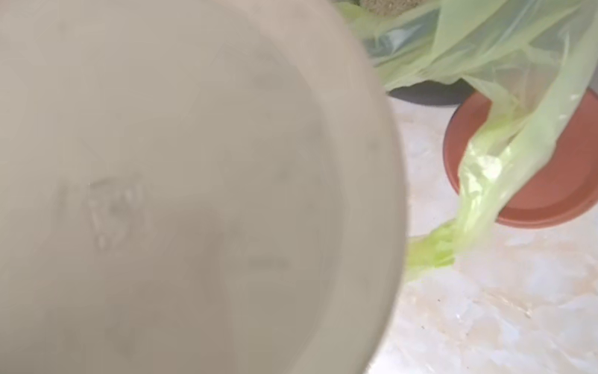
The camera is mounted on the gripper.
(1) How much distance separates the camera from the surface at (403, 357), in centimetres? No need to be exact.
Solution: It's 45 centimetres away.
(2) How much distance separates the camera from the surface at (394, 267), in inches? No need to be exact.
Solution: That's 3 inches.
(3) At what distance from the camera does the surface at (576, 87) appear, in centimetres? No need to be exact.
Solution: The surface at (576, 87) sits about 19 centimetres away.
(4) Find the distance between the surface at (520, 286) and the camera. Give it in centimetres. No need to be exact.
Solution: Somewhere near 42 centimetres.
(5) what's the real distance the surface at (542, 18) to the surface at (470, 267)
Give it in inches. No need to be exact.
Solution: 11 inches
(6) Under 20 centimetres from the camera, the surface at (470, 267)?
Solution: No.
